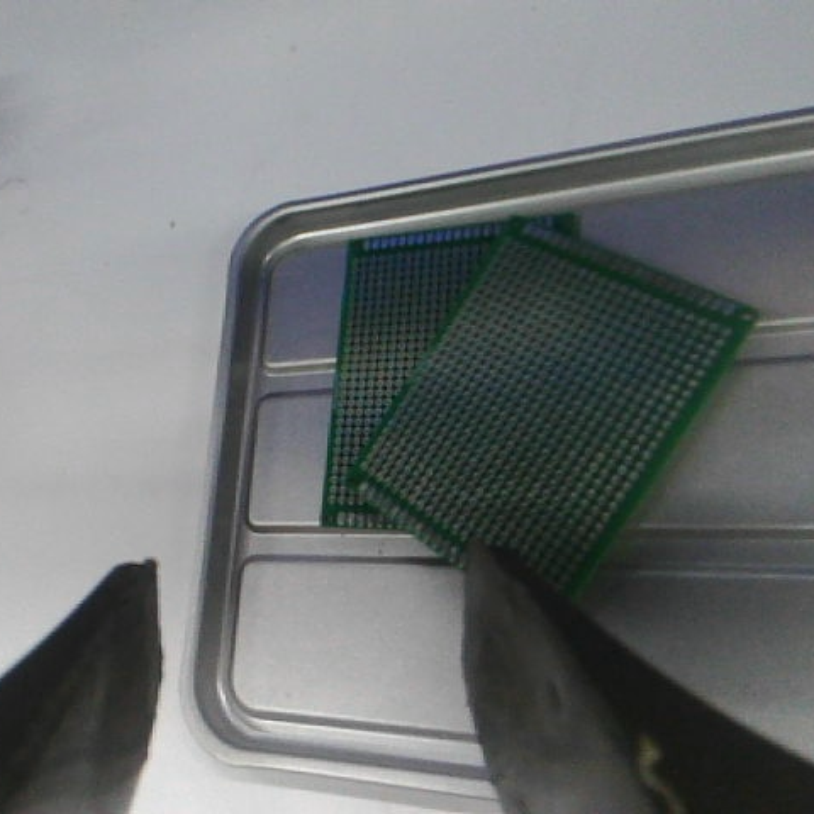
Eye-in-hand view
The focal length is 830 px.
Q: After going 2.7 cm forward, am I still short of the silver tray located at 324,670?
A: yes
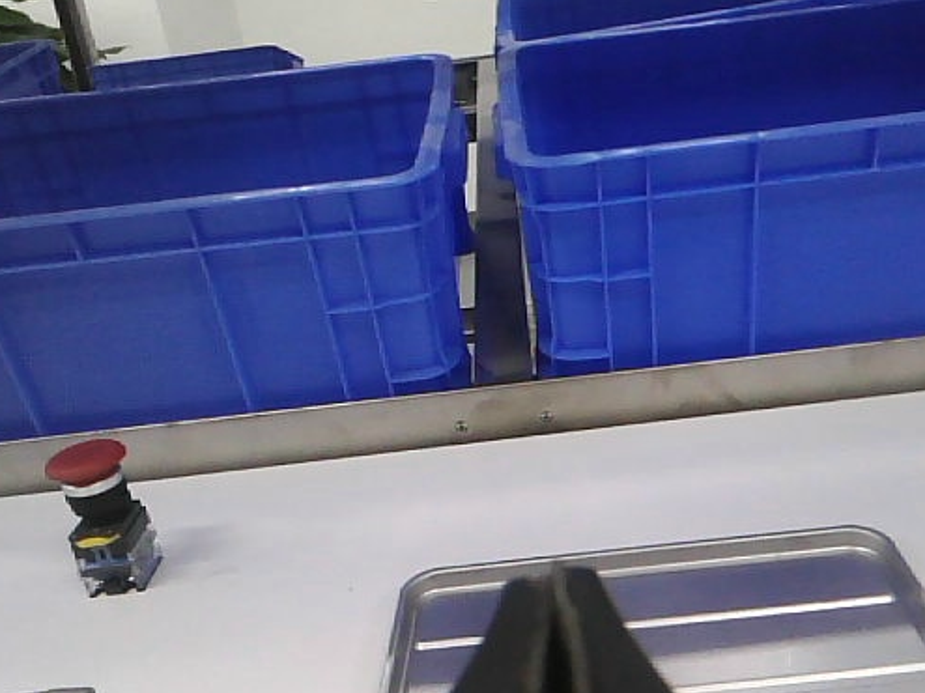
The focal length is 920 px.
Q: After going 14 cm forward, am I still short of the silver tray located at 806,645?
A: yes
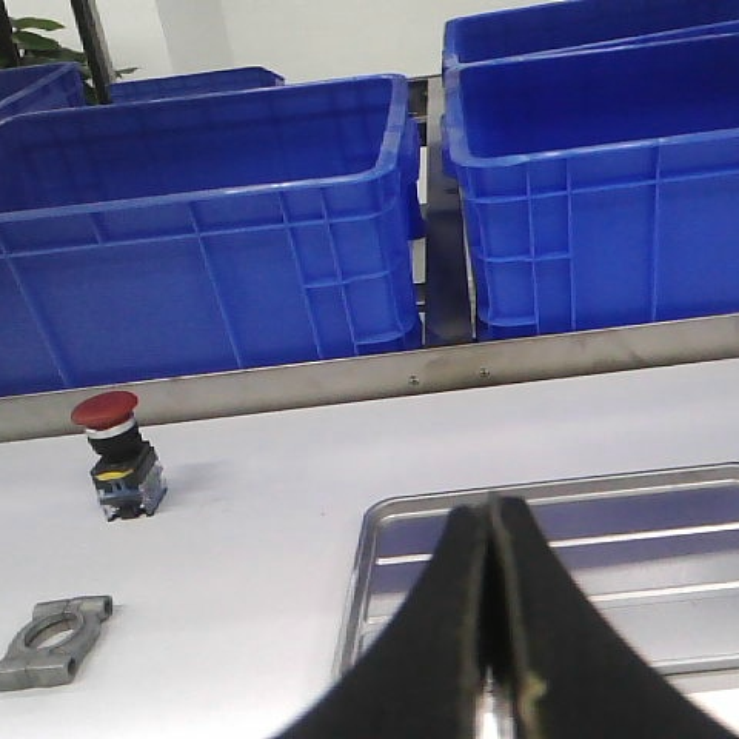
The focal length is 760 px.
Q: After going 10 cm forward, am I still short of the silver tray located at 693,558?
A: yes
